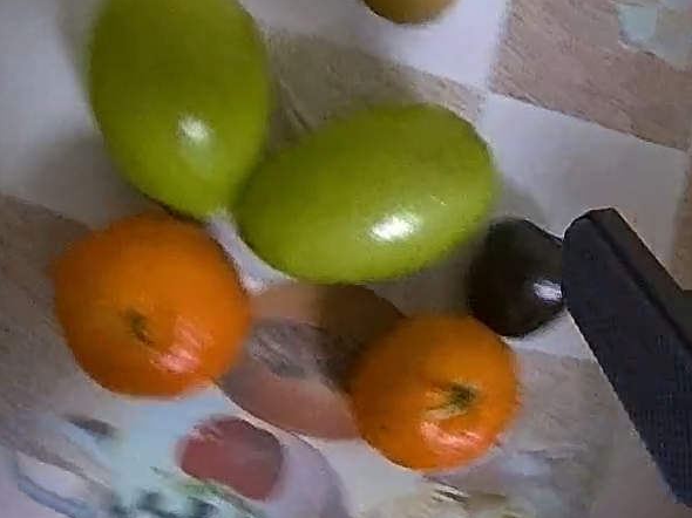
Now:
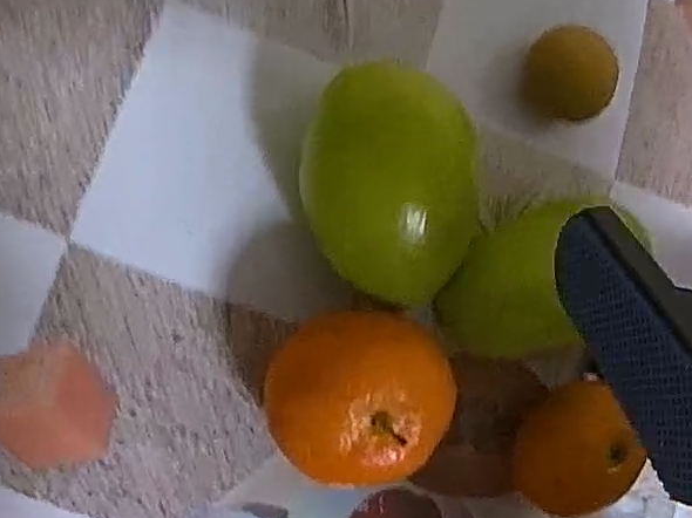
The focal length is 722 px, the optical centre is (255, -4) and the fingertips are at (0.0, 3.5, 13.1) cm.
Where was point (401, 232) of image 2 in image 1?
[183, 141]
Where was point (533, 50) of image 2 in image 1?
out of view
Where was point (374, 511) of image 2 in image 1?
[206, 439]
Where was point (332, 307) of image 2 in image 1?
[127, 214]
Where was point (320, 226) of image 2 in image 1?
[111, 136]
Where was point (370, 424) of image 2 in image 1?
[125, 326]
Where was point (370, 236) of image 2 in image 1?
[153, 145]
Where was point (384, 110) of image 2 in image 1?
[160, 22]
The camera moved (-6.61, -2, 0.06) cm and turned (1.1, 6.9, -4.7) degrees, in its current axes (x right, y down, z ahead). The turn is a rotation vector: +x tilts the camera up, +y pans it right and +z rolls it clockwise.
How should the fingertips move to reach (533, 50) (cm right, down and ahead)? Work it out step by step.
Same point in image 1: out of view, so can't triangulate
Estimated depth ≈ 17.3 cm
Right of the camera ≈ 7.0 cm
Down from the camera ≈ 1.4 cm
From the fingertips = (right, down, depth) - fingertips = (7.0, 1.4, 17.3) - (0.0, 3.5, 13.1) = (7.0, -2.1, 4.2) cm
Between the fingers? no
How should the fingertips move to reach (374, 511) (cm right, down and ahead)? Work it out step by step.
Same point in image 1: (206, 439)
Lens distortion: too large to triangulate
Estimated depth ≈ 14.1 cm
Right of the camera ≈ 2.9 cm
Down from the camera ≈ 12.5 cm
From the fingertips = (right, down, depth) - fingertips = (2.9, 12.5, 14.1) - (0.0, 3.5, 13.1) = (2.9, 9.0, 1.0) cm
Between the fingers? no
